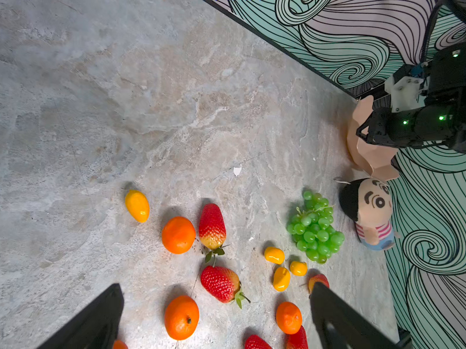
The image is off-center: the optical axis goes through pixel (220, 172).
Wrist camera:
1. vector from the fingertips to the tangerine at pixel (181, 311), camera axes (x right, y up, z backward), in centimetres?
-4.2, -9.6, -13.4
